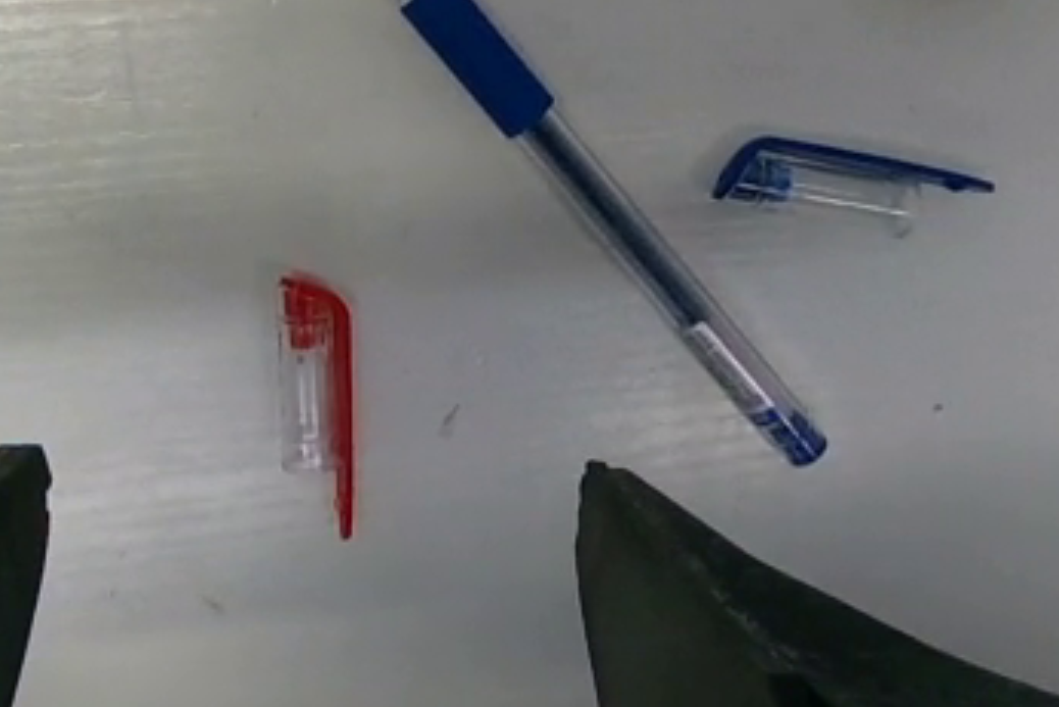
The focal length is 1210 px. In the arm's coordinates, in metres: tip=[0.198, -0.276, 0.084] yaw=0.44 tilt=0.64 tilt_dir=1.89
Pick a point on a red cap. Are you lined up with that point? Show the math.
Red cap: at (319, 402)
Where the gripper would land if lowered vertically: (284, 348)
Error right in the picture ≈ 0.006 m
Error up in the picture ≈ -0.010 m
Picture right, in the arm's axes = (cos(yaw), sin(yaw)) = (cos(0.44), sin(0.44)) = (0.905, 0.426)
Picture up, in the arm's axes = (-sin(yaw), cos(yaw)) = (-0.426, 0.905)
Move = error right * picture right + error up * picture up = 0.006 * (0.905, 0.426) + (-0.010) * (-0.426, 0.905) = (0.010, -0.006) m
Goal = tip + move = (0.198, -0.276) + (0.010, -0.006) = (0.208, -0.282) m
Length of the move = sqrt(0.010^2 + (-0.006)^2) = 0.012 m
Lined up (within 0.02 m)? 0.012 < 0.02, so yes
